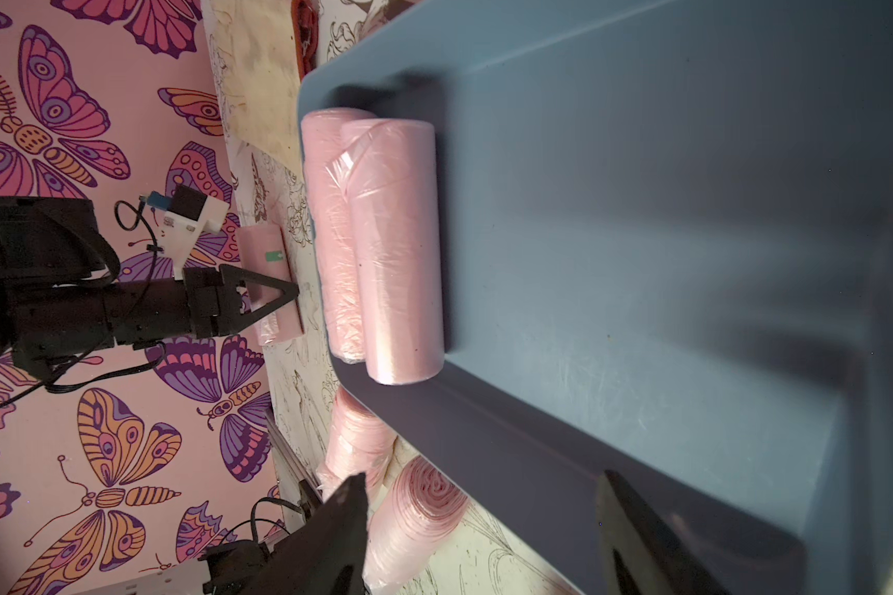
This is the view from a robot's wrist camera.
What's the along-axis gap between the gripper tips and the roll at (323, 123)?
14.6 cm
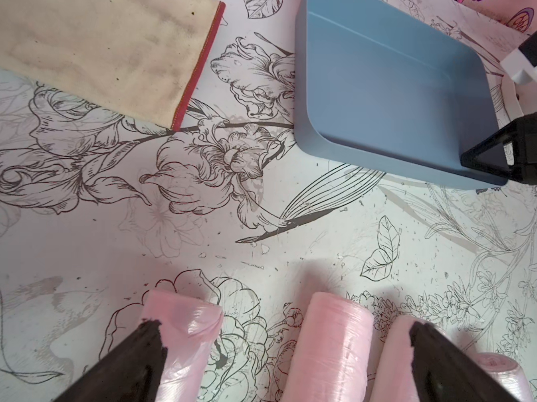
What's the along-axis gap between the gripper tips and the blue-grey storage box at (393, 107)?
26.0 cm
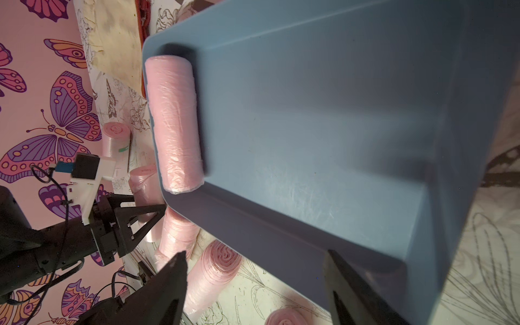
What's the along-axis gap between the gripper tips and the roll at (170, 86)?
13.6 cm
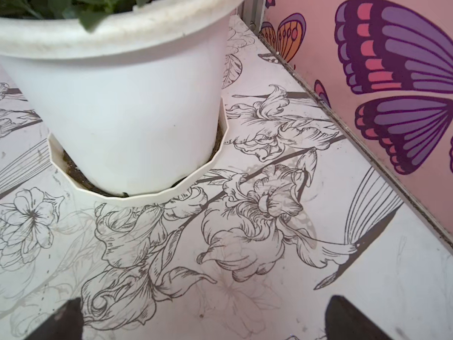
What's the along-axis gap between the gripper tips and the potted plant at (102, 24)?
3.9 cm
